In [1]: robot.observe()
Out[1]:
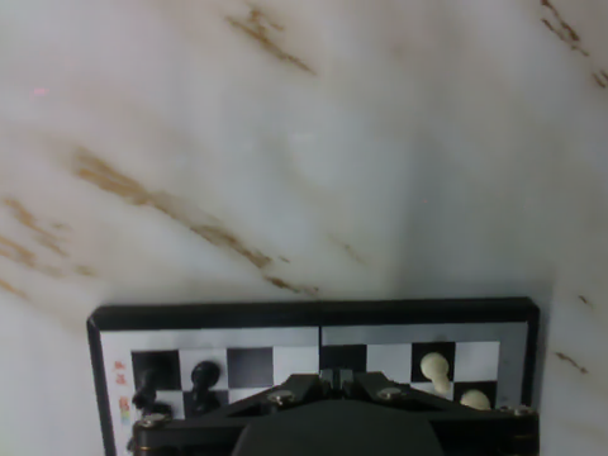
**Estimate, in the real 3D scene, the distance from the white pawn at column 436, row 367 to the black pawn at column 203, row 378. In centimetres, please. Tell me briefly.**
approx 11.0 cm

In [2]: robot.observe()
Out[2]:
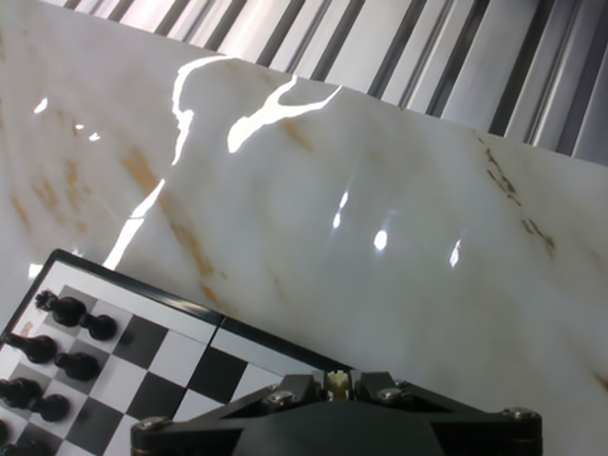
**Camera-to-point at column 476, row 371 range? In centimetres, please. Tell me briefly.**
About 28.3 cm.

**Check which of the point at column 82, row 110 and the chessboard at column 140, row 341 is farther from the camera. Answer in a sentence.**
The point at column 82, row 110 is further away.

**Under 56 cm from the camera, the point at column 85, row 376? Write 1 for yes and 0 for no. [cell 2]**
1

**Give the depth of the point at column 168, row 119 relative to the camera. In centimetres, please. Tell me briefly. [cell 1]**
Close to 25.8 cm.

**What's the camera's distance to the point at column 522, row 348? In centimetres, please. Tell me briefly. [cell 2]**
Close to 28.4 cm.

